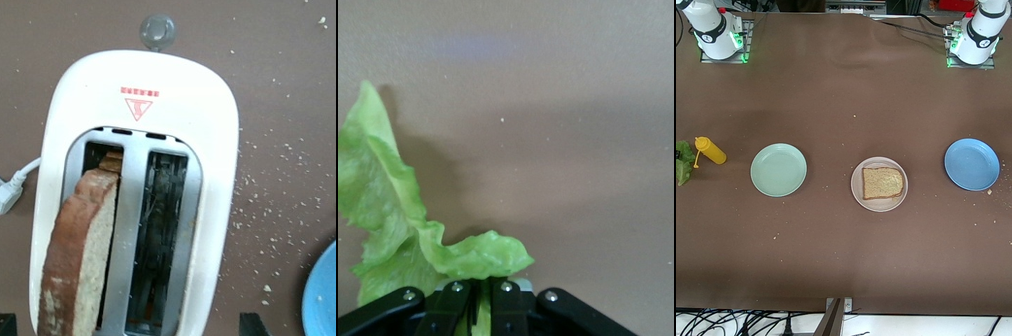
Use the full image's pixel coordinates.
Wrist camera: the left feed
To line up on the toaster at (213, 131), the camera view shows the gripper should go up.
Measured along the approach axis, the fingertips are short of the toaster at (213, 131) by 3.0 in.
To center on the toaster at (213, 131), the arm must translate right.
